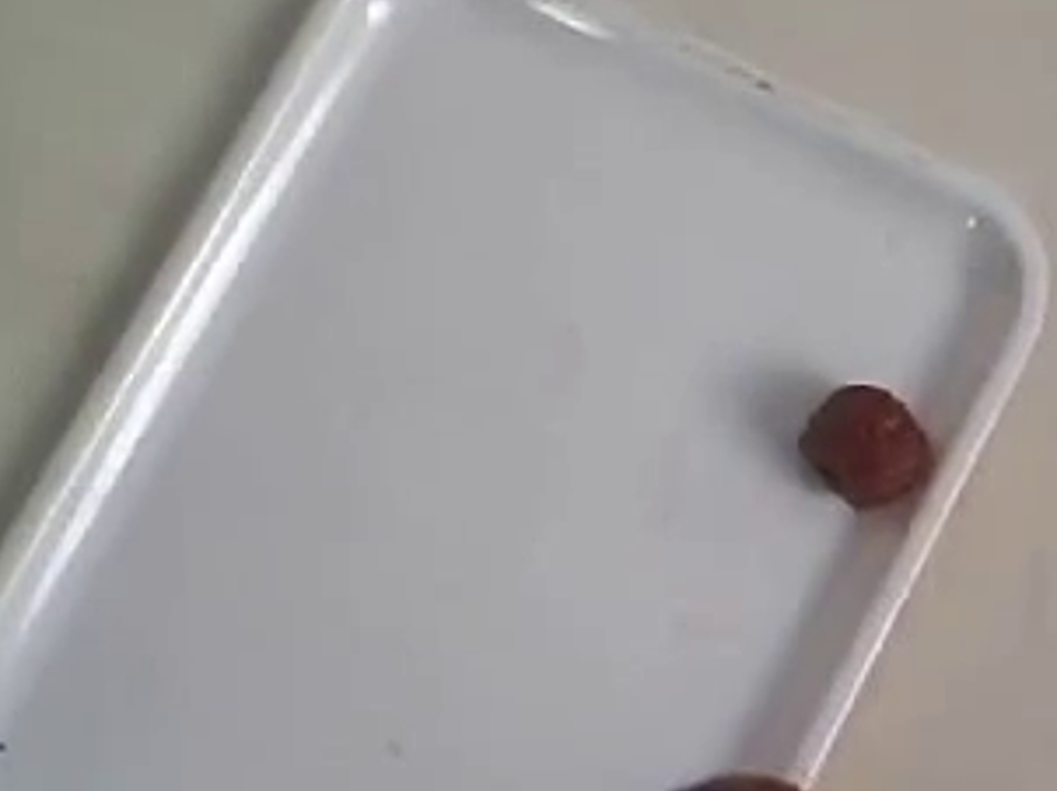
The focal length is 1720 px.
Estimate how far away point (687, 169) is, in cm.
42.8
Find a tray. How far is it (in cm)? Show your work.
Pixel: (428, 540)
Edges: (122, 344), (827, 747)
Size in the image = sqrt((827 - 122)^2 + (747 - 344)^2) = 812 px
Actual size ≈ 19.6 cm
Depth = focal length * actual size / size in the image = 1720 * 19.6 / 812 = 41.5 cm
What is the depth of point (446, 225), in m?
0.429
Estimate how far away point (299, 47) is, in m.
0.429
